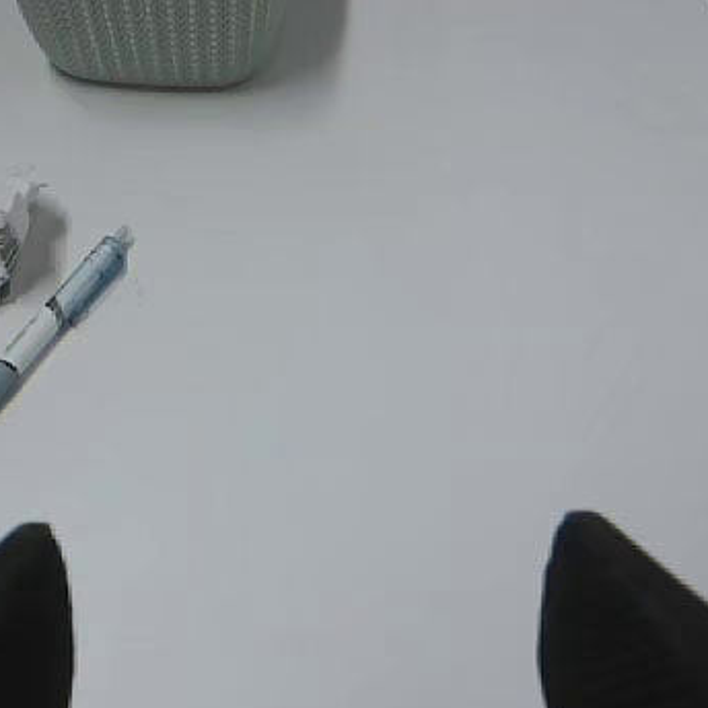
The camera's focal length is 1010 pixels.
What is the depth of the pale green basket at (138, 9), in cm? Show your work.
Real size: about 13.0 cm
Opposite edges: (21, 10), (282, 10)
Size in pixels = 282 - 21 = 261 px
Depth = focal length * real size / size in pixels = 1010 * 13.0 / 261 = 50.3 cm
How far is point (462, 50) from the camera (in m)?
0.56
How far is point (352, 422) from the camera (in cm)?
41.0
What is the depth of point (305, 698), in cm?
34.1
